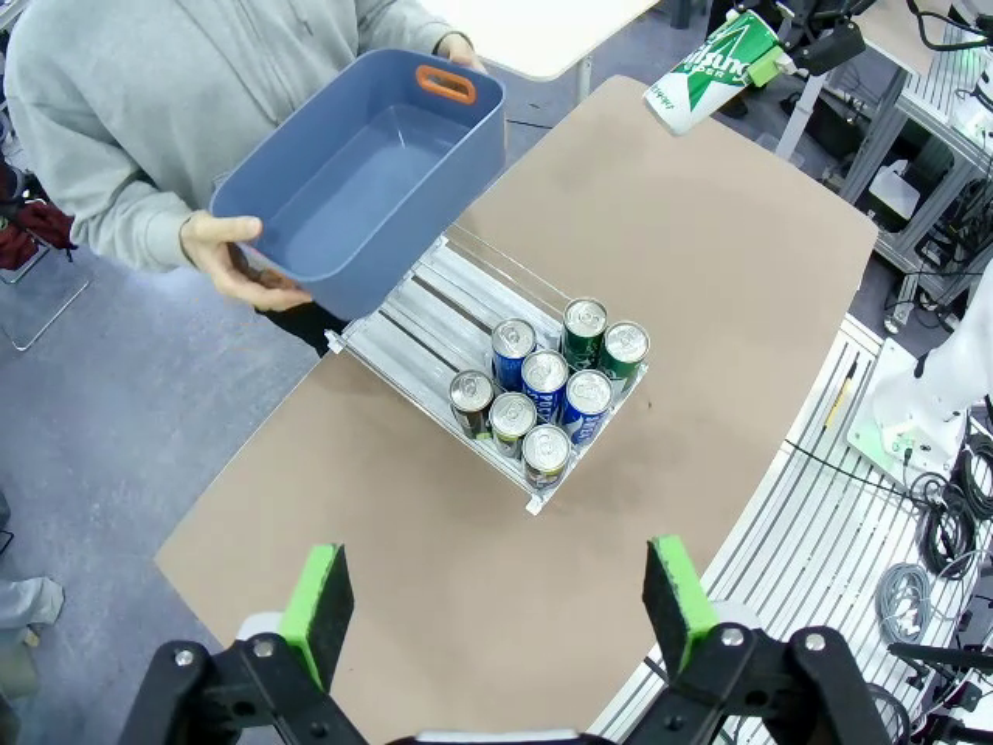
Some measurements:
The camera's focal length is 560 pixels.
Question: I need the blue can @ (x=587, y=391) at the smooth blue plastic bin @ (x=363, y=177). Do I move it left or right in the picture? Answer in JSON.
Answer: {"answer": "left"}

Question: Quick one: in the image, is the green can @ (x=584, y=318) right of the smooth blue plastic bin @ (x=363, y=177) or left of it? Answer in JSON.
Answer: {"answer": "right"}

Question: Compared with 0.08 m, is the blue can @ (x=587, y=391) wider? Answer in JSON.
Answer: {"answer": false}

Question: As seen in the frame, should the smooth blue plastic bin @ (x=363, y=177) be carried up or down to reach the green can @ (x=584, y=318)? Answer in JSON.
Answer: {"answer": "down"}

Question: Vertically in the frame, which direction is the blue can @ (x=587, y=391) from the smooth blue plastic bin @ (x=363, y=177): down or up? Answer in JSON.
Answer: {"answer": "down"}

